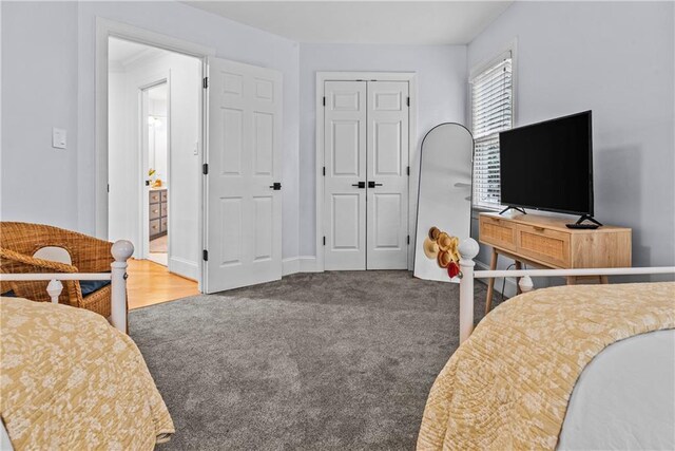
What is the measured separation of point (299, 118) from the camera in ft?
15.8

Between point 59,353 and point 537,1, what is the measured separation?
3.80 m

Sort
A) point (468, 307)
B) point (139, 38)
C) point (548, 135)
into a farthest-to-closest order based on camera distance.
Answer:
point (139, 38), point (548, 135), point (468, 307)

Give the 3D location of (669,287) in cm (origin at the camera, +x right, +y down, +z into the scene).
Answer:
(82, 15, 108)

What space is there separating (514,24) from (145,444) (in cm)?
403

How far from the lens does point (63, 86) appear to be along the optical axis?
115 inches

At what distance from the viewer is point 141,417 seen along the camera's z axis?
43.9 inches

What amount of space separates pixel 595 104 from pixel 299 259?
321 cm

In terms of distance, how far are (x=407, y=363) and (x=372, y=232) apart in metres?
2.72

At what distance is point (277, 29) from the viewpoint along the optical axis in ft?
14.4

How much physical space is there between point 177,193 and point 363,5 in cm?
276

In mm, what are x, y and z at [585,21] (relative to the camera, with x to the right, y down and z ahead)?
(1598, -1310, 2803)

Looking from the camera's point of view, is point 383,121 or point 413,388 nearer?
point 413,388

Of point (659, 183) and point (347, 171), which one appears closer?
point (659, 183)

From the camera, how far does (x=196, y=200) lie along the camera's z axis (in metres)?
4.59

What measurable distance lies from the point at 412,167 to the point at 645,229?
2.81 m

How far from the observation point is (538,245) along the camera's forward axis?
2539 millimetres

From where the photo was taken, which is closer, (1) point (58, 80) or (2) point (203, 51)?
(1) point (58, 80)

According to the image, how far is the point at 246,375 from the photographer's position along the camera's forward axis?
223 cm

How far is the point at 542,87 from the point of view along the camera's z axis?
3334mm

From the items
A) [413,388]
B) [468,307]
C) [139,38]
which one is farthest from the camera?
[139,38]

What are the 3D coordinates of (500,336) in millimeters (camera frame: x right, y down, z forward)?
(396, 269, 1058)

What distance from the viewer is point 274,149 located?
14.5 feet
